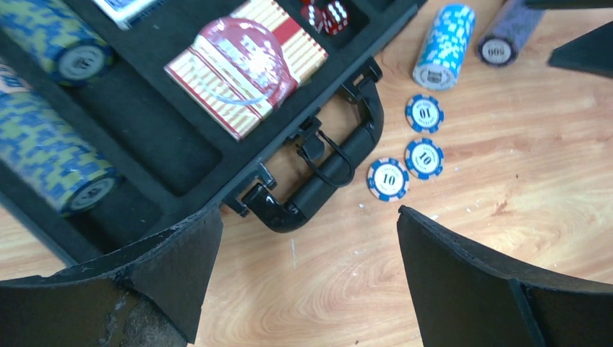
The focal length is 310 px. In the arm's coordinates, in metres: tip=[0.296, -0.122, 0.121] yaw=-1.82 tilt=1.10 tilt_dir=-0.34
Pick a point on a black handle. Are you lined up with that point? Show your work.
Black handle: pixel (284, 217)
Going straight down, the gripper lands at: (289, 222)
Offset right in the picture ≈ -0.004 m
Offset up in the picture ≈ 0.003 m
Picture right, in the arm's axes = (cos(yaw), sin(yaw)) = (cos(-1.82), sin(-1.82)) = (-0.247, -0.969)
Picture up, in the arm's axes = (-sin(yaw), cos(yaw)) = (0.969, -0.247)
Move = offset right × picture right + offset up × picture up = -0.004 × (-0.247, -0.969) + 0.003 × (0.969, -0.247) = (0.004, 0.003) m
Goal = tip + move = (0.296, -0.122) + (0.004, 0.003) = (0.300, -0.119) m
Distance to move = √(0.004² + 0.003²) = 0.005 m
Lined up (within 0.02 m)? 0.005 < 0.02, so yes
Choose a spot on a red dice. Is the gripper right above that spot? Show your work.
Red dice: pixel (332, 14)
Going straight down, the gripper lands at: (289, 222)
Offset right in the picture ≈ 0.027 m
Offset up in the picture ≈ 0.160 m
Picture right, in the arm's axes = (cos(yaw), sin(yaw)) = (cos(-1.82), sin(-1.82)) = (-0.247, -0.969)
Picture up, in the arm's axes = (-sin(yaw), cos(yaw)) = (0.969, -0.247)
Move = offset right × picture right + offset up × picture up = 0.027 × (-0.247, -0.969) + 0.160 × (0.969, -0.247) = (0.148, -0.066) m
Goal = tip + move = (0.296, -0.122) + (0.148, -0.066) = (0.444, -0.188) m
Distance to move = √(0.148² + (-0.066)²) = 0.162 m
Lined up (within 0.02 m)? 0.162 ≥ 0.02, so no
